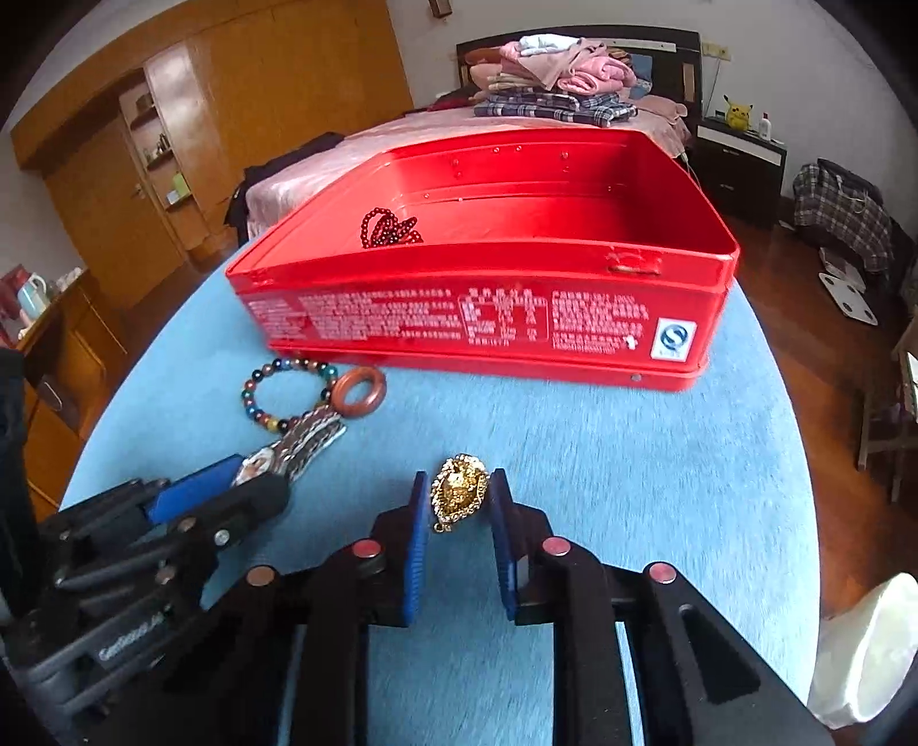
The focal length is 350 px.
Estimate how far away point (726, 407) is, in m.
0.122
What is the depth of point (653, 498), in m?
0.109
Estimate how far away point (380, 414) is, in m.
0.159
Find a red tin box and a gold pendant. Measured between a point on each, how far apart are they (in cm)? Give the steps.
Red tin box: pixel (572, 255), depth: about 10.2 cm
Gold pendant: pixel (460, 482), depth: about 12.3 cm
Difference in the image plane: about 8.3 cm
Depth difference = 12.3 - 10.2 = 2.1 cm
Distance = sqrt(difference in the image plane^2 + depth difference^2) = sqrt(8.3^2 + 2.1^2) = 8.6 cm
